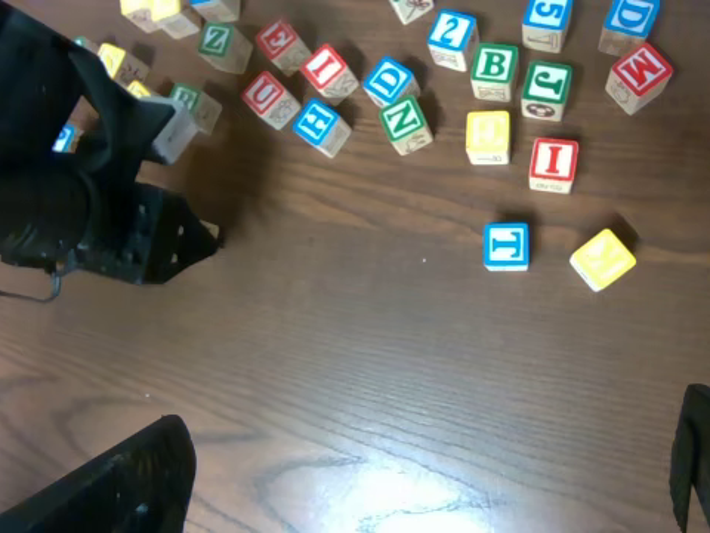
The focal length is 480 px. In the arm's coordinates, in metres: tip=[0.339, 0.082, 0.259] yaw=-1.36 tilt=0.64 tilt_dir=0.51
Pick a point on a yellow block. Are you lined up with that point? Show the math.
Yellow block: at (602, 259)
Going straight down, the gripper lands at: (497, 374)
Error right in the picture ≈ 0.073 m
Error up in the picture ≈ 0.077 m
Picture right, in the arm's axes = (cos(yaw), sin(yaw)) = (cos(-1.36), sin(-1.36)) = (0.209, -0.978)
Picture up, in the arm's axes = (-sin(yaw), cos(yaw)) = (0.978, 0.209)
Move = error right × picture right + error up × picture up = 0.073 × (0.209, -0.978) + 0.077 × (0.978, 0.209) = (0.091, -0.055) m
Goal = tip + move = (0.339, 0.082) + (0.091, -0.055) = (0.430, 0.027) m
Distance to move = √(0.091² + (-0.055)²) = 0.106 m
Lined up (within 0.02 m)? 0.106 ≥ 0.02, so no
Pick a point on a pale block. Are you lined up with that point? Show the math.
Pale block: at (539, 28)
Going straight down, the gripper lands at: (497, 374)
Error right in the picture ≈ 0.037 m
Error up in the picture ≈ 0.247 m
Picture right, in the arm's axes = (cos(yaw), sin(yaw)) = (cos(-1.36), sin(-1.36)) = (0.209, -0.978)
Picture up, in the arm's axes = (-sin(yaw), cos(yaw)) = (0.978, 0.209)
Move = error right × picture right + error up × picture up = 0.037 × (0.209, -0.978) + 0.247 × (0.978, 0.209) = (0.249, 0.015) m
Goal = tip + move = (0.339, 0.082) + (0.249, 0.015) = (0.588, 0.097) m
Distance to move = √(0.249² + 0.015²) = 0.249 m
Lined up (within 0.02 m)? 0.249 ≥ 0.02, so no
